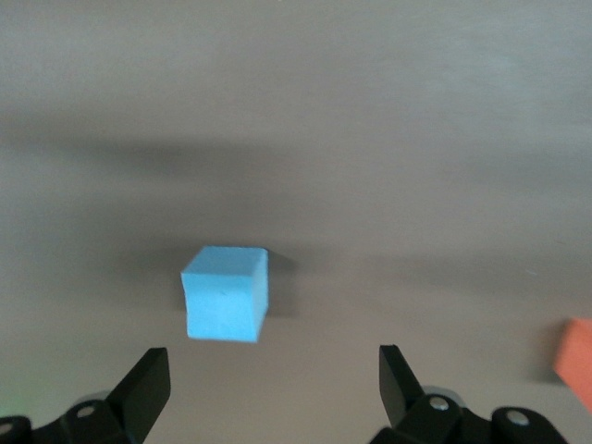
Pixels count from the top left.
- depth reading for the point at (269,355): 0.366 m.
- the blue block at pixel (225,294) distance from the point at (124,17): 0.231 m.
- the point at (349,32) camera range: 0.268 m.
